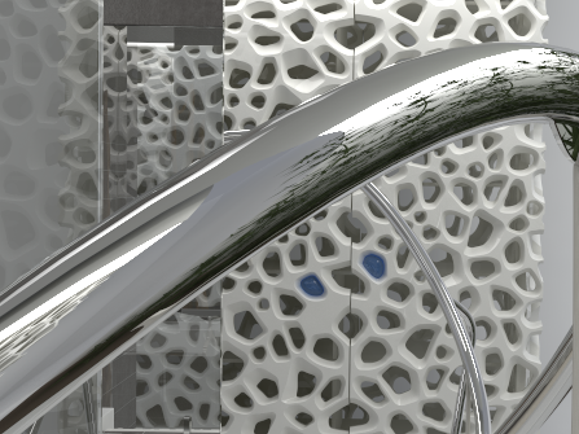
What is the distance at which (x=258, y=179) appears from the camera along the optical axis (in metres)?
0.61

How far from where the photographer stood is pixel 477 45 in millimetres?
765

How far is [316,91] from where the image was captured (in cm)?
594

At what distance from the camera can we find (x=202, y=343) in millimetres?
3759

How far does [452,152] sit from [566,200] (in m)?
2.46

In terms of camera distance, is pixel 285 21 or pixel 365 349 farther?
pixel 365 349

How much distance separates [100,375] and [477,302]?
402 cm

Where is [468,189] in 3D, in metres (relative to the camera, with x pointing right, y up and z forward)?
(1.10, 0.17, 7.00)

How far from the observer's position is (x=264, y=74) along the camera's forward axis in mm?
7109

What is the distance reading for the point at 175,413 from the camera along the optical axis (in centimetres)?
377

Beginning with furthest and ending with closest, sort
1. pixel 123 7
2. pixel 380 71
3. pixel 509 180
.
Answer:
1. pixel 509 180
2. pixel 123 7
3. pixel 380 71

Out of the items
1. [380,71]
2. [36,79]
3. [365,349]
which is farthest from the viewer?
[365,349]

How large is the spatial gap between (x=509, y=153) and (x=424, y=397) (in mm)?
1342

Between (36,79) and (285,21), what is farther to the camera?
(285,21)

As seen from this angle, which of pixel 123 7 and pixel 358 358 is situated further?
pixel 358 358

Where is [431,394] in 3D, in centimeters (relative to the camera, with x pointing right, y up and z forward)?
(74, -93, 594)

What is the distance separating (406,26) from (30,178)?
439 centimetres

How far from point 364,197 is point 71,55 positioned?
13.4ft

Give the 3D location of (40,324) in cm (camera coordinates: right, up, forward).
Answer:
(-11, -5, 54)

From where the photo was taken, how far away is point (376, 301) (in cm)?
594

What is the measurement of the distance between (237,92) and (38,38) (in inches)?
167

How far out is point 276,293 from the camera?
19.8 ft

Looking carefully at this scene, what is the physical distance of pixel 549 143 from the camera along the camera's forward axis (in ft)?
26.4
